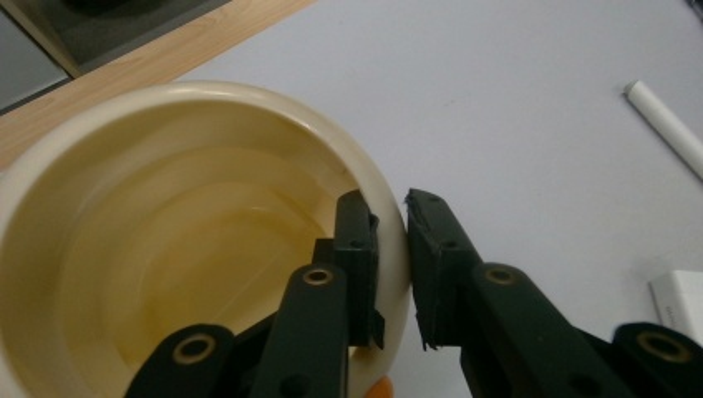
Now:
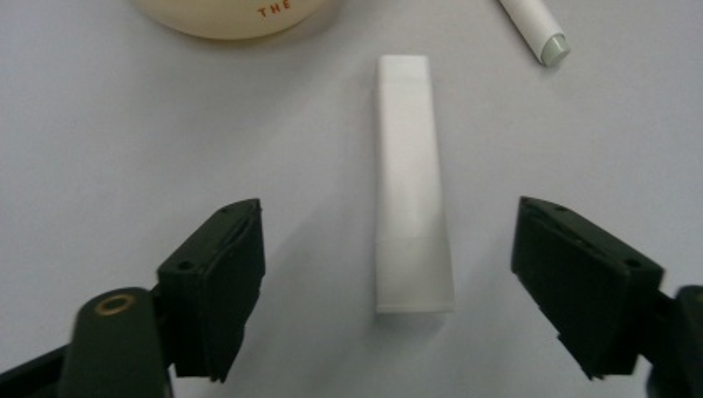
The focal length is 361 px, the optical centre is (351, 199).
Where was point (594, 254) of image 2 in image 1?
on the gripper
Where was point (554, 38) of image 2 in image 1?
out of view
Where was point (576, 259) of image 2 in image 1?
on the gripper
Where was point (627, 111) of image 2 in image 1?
out of view
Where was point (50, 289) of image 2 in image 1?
out of view
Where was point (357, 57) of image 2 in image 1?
[630, 254]
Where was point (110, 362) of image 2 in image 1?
on the gripper
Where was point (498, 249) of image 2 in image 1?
out of view
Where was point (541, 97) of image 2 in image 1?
out of view
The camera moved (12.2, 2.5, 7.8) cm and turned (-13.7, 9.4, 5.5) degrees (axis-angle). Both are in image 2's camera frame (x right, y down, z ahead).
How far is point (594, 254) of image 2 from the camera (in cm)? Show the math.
Same point in image 1: it moves with the camera, so can't triangulate
Depth by eye ≈ 6.8 cm
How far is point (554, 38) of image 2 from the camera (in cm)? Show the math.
Same point in image 1: out of view, so can't triangulate
Depth by eye ≈ 14.4 cm
